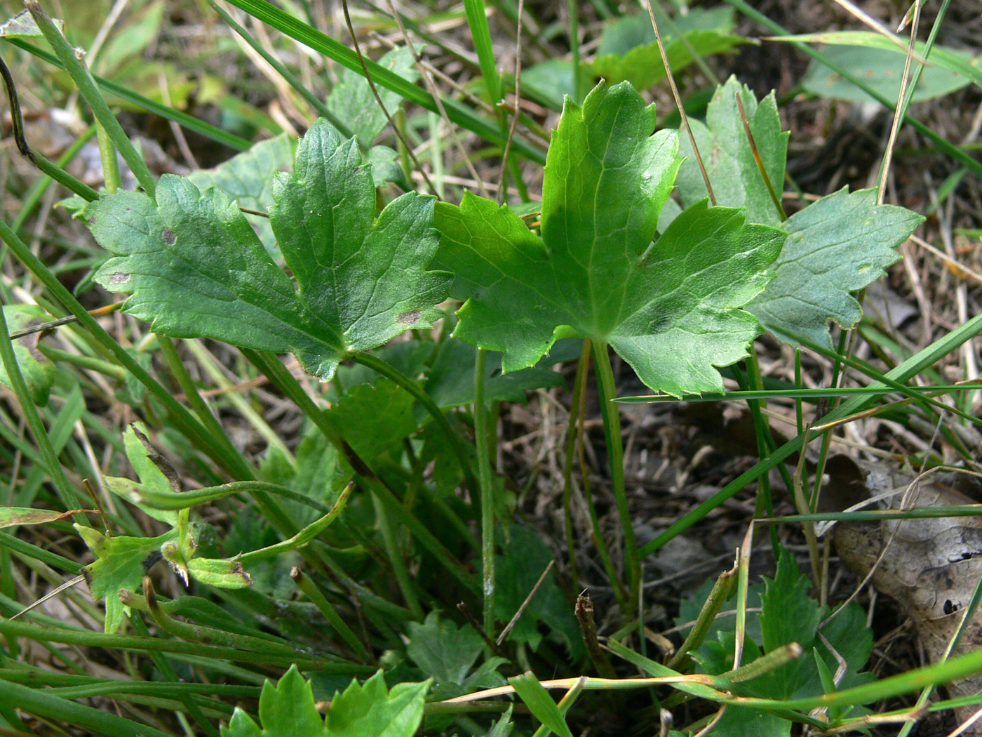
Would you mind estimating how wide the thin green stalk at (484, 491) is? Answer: 0.2 cm
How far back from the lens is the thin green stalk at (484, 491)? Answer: 17.2 cm
